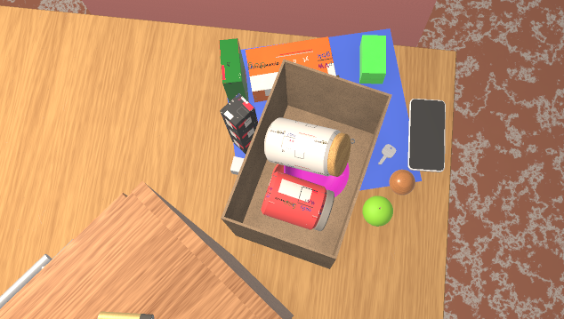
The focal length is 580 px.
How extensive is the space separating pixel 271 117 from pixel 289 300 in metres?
0.360

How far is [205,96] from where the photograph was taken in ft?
4.063

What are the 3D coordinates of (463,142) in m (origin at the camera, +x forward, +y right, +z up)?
(1.900, 0.604, 0.057)

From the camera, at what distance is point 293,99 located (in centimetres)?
117.6

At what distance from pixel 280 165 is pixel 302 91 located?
0.155m

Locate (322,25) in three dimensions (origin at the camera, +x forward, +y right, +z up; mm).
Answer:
(1846, 130, 429)

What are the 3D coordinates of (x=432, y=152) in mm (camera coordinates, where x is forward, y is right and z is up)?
(1180, 312, 15)

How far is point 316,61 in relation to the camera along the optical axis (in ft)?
3.880

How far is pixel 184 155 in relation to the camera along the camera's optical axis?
1.206m

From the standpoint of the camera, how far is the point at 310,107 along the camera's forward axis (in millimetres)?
1190

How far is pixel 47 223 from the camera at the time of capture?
3.866 ft

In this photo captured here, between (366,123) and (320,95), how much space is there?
119 millimetres

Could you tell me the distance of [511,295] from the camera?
5.796 feet

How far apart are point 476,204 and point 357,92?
0.993m

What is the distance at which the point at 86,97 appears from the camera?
1.247 meters

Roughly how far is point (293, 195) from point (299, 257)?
0.172 meters

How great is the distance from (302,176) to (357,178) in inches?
4.72

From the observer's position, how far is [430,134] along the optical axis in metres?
1.190
